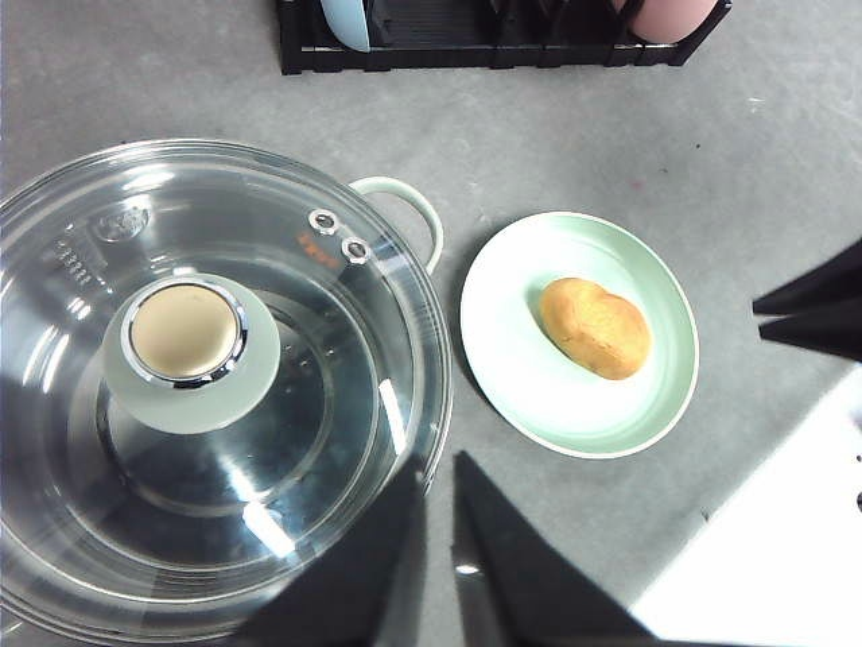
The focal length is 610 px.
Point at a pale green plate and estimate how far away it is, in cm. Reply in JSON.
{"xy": [582, 414], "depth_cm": 49.1}
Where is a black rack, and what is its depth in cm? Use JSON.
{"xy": [494, 34], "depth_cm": 56.1}
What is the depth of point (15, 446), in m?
0.300
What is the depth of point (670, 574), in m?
0.465
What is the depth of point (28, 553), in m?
0.260
